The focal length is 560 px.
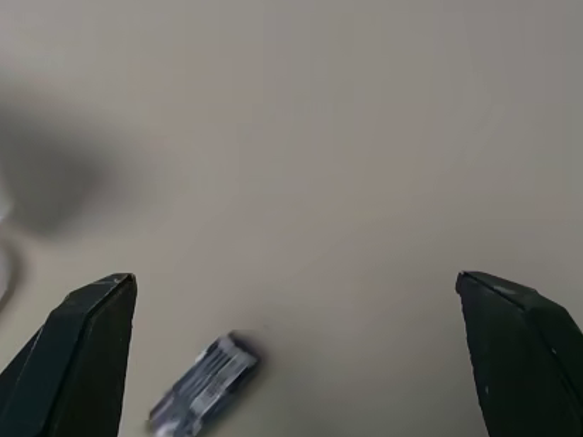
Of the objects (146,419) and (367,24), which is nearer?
(146,419)

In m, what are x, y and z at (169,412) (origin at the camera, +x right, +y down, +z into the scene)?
(-0.039, 0.061, 0.169)

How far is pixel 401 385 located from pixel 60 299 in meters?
0.121

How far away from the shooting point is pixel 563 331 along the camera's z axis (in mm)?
90

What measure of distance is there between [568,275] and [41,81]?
8.26 inches

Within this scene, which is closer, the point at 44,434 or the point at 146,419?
the point at 44,434

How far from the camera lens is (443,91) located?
0.220 meters

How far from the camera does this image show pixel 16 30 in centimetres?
22.9

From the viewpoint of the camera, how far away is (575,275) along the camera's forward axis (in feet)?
0.636

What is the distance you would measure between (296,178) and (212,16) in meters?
0.081

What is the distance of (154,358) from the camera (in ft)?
0.600

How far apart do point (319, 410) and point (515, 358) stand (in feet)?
0.312

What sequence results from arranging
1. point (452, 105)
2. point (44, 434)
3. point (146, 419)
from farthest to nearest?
point (452, 105) > point (146, 419) > point (44, 434)

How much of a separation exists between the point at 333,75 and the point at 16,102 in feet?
0.412

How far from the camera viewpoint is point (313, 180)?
207mm

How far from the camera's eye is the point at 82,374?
8.4cm

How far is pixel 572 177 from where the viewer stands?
8.16 inches

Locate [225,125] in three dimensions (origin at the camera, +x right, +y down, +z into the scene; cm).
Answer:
(-2.5, -3.5, 21.5)

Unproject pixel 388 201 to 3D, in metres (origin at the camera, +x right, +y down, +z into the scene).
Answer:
(0.034, -0.006, 0.204)

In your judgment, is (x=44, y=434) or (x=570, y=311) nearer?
(x=44, y=434)

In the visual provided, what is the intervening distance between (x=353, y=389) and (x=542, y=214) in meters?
0.092

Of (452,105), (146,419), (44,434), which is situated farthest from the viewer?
(452,105)

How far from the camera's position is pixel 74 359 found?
0.083 metres
